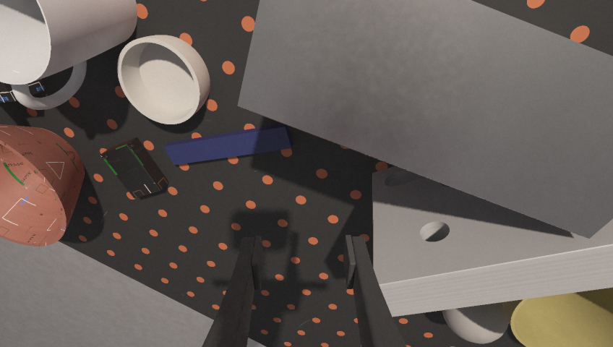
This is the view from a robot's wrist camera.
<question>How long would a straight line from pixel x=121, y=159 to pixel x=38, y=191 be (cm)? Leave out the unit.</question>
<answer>15</answer>
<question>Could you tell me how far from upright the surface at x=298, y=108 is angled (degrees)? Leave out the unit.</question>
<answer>90</answer>
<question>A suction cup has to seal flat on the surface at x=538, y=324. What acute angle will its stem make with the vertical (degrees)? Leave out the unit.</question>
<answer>88</answer>
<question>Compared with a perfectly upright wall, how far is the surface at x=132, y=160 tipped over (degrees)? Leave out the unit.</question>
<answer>89</answer>
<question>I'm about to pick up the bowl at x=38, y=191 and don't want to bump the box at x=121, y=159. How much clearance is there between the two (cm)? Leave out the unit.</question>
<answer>4</answer>
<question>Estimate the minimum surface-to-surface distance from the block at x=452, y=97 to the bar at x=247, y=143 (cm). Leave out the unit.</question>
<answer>7</answer>
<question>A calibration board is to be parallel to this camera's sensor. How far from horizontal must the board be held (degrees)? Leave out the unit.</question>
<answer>33</answer>
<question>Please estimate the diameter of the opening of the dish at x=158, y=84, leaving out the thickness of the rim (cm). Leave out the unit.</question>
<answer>7</answer>
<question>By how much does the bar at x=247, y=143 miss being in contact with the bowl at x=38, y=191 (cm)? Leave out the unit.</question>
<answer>11</answer>
